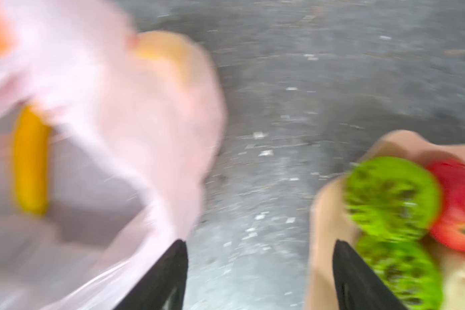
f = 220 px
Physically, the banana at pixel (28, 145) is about 12.2 cm in length.
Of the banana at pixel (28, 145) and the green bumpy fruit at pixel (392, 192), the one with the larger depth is the banana.
